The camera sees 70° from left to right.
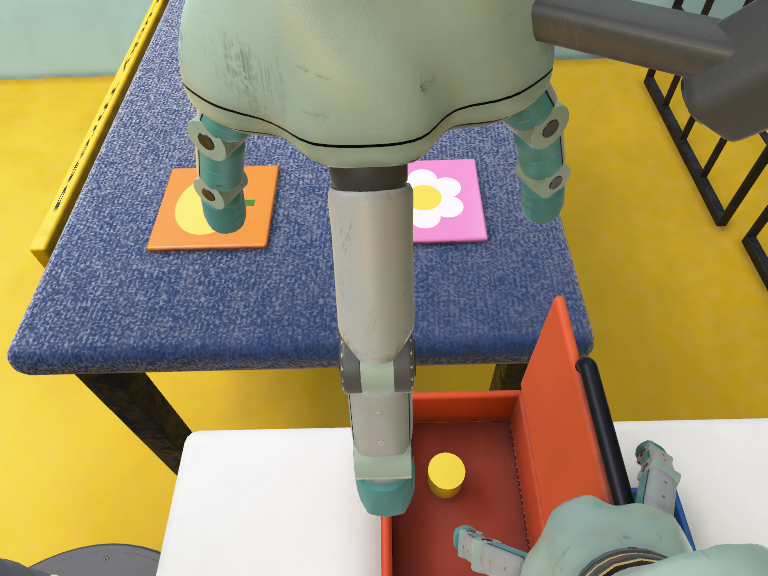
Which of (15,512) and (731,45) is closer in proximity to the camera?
(731,45)

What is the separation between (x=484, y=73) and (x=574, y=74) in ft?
7.833

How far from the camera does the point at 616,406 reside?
136.6cm

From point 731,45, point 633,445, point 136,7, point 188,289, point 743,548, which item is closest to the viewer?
point 731,45

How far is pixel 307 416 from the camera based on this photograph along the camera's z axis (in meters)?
1.378

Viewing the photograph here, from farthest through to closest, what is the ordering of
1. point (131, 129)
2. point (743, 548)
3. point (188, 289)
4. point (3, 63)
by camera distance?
1. point (3, 63)
2. point (131, 129)
3. point (188, 289)
4. point (743, 548)

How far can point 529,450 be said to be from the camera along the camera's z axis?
49.5 centimetres

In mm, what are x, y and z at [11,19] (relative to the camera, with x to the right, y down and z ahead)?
(-1442, -1040, 2139)

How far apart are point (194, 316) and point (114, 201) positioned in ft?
0.844

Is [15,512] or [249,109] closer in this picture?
[249,109]

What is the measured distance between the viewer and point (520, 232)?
2.402 feet

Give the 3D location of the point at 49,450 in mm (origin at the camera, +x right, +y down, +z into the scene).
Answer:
(-815, 396, 1347)

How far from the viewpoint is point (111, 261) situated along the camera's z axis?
0.725m

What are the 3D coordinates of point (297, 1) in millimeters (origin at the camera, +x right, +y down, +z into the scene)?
(-15, -51, 98)

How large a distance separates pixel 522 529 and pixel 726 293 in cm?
136.2

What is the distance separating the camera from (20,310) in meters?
1.606

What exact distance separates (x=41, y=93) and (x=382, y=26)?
2.696 m

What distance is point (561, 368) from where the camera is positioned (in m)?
0.397

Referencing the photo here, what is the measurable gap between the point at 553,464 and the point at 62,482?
50.70 inches

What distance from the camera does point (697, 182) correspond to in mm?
1809

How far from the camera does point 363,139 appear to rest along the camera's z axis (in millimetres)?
111

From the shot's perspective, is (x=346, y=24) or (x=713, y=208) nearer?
(x=346, y=24)

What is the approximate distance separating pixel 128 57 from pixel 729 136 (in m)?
1.182
